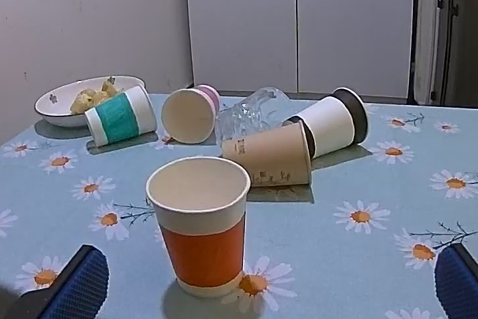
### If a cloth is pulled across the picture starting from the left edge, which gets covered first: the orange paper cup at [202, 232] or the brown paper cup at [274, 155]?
the orange paper cup

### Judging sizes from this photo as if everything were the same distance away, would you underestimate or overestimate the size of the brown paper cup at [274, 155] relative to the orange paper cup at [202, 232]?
underestimate

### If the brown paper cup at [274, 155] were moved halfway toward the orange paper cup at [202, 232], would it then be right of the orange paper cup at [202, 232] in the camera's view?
yes

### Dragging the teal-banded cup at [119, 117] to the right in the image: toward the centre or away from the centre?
toward the centre

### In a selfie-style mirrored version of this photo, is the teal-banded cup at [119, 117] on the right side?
yes

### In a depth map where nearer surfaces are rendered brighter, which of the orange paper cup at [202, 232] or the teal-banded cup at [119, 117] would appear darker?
the teal-banded cup

